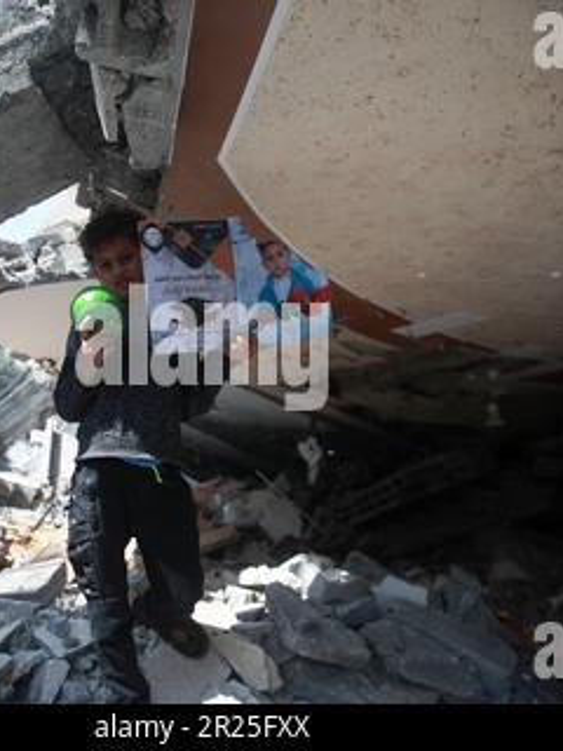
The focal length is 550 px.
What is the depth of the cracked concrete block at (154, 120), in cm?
203.7
